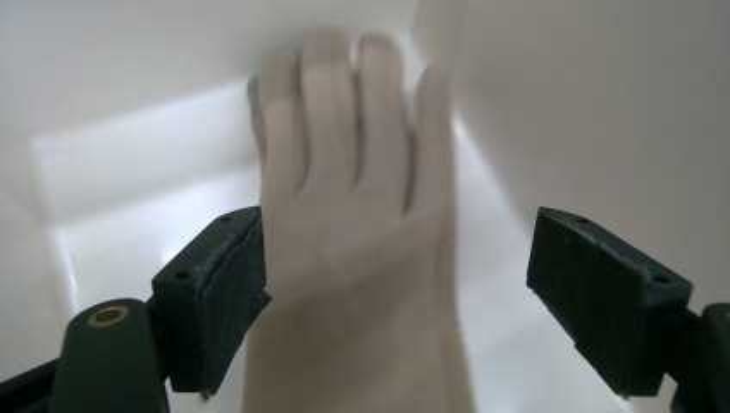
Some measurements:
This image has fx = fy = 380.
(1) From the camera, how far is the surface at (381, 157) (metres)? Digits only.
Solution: 0.231
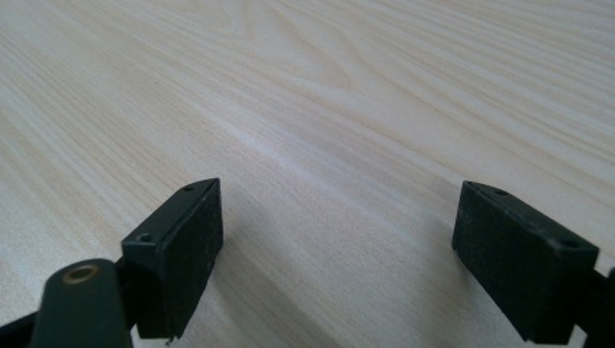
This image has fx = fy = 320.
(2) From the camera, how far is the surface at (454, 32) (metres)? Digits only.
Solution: 0.156
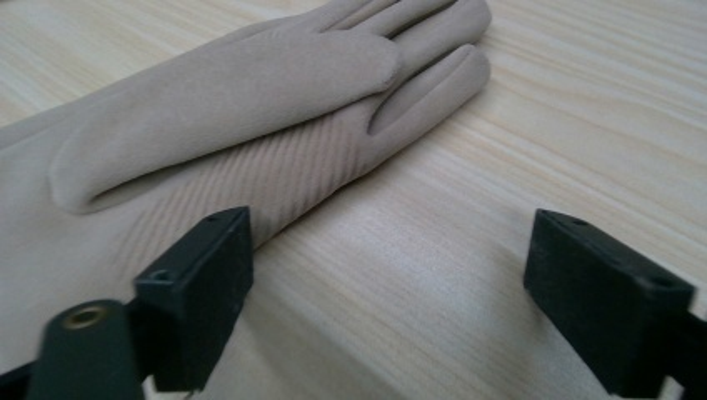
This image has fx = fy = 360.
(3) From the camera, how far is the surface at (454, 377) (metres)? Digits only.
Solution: 0.093
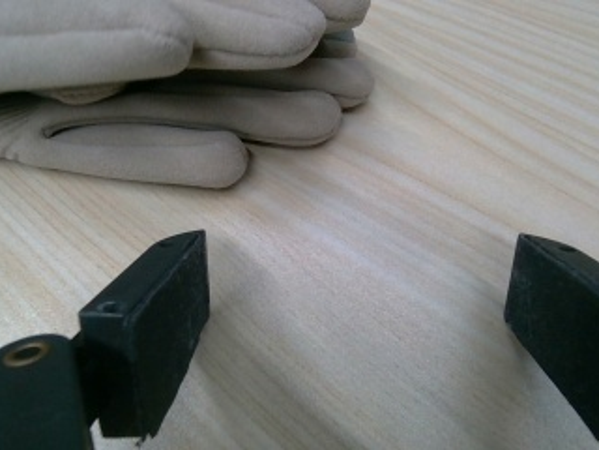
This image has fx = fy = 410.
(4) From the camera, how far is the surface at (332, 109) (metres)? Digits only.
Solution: 0.129
